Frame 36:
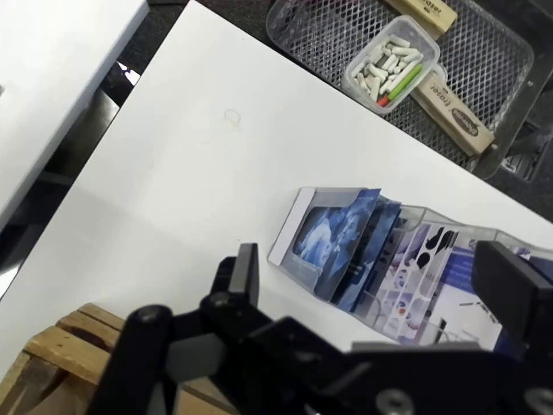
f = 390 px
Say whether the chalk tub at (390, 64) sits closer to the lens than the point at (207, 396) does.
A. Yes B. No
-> B
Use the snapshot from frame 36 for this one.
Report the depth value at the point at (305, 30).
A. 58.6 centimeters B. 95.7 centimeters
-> A
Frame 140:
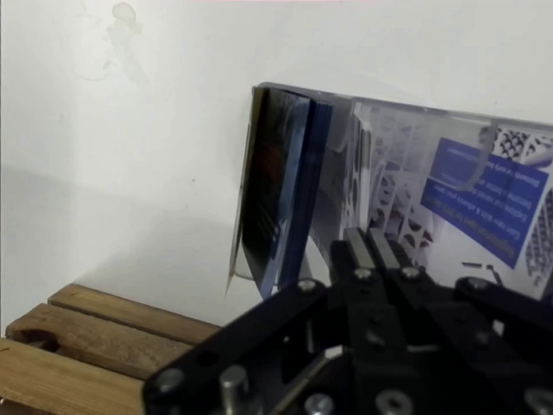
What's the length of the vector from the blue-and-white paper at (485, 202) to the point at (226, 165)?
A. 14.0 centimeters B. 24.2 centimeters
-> B
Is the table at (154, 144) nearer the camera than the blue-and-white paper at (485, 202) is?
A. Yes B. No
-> B
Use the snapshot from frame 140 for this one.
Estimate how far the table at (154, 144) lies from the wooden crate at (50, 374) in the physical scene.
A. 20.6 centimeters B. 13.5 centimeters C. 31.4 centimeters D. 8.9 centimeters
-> A
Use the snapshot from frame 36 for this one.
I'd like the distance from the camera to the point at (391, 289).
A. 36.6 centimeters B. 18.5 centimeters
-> A
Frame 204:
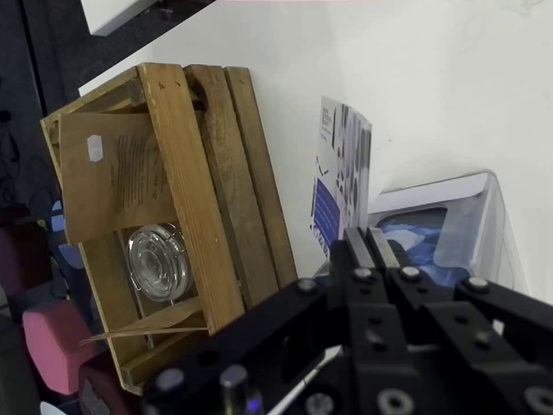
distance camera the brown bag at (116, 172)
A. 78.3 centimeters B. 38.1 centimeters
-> B
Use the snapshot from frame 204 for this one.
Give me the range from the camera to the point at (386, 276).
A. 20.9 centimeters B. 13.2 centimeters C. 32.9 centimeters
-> B
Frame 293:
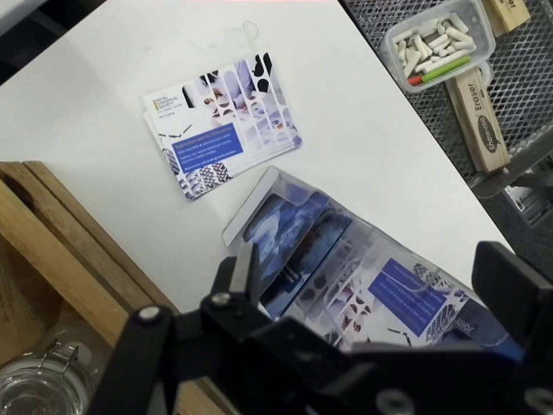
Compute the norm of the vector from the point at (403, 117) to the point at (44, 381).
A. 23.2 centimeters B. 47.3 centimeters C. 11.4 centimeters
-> B
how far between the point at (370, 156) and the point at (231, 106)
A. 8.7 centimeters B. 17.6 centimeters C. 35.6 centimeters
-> B
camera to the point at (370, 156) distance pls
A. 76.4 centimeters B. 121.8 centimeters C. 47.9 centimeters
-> C
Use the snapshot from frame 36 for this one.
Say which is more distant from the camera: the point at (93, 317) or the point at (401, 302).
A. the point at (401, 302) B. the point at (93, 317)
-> B
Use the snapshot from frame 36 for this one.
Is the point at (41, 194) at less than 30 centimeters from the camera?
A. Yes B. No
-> B
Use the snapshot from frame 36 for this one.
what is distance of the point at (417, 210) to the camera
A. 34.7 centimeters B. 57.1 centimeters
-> A
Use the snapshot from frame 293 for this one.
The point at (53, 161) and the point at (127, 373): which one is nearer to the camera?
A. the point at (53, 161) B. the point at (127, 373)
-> B
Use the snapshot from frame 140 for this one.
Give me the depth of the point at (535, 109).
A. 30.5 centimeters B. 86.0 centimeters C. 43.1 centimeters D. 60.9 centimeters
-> A
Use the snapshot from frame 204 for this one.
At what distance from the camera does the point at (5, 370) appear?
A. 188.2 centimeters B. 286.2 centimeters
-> B
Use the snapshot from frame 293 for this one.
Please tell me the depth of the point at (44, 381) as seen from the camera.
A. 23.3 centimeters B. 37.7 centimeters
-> B
